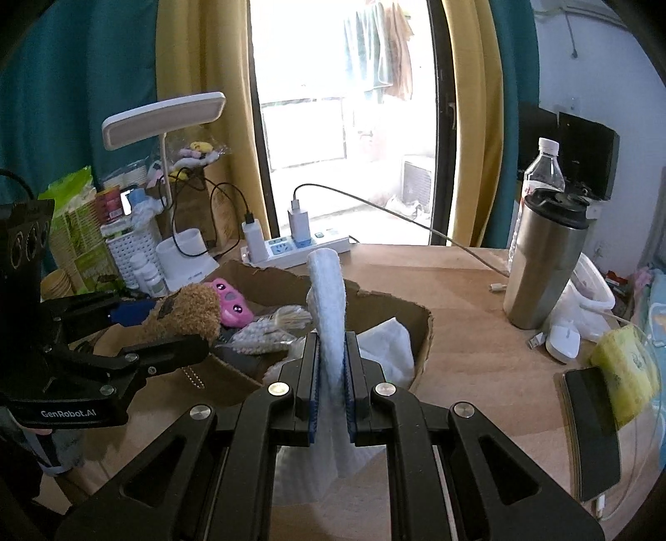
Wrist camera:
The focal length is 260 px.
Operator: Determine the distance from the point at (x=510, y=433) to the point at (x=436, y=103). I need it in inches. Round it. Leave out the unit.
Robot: 46
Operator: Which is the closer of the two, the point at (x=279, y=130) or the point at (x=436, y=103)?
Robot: point at (x=436, y=103)
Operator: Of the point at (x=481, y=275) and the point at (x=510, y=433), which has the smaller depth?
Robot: point at (x=510, y=433)
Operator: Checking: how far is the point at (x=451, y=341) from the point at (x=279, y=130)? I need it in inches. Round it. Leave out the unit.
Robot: 79
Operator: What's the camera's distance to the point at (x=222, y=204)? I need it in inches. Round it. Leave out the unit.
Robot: 20
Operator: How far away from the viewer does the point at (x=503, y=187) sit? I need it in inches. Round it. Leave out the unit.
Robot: 31
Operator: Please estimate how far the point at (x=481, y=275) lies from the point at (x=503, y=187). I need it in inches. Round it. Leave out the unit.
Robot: 28
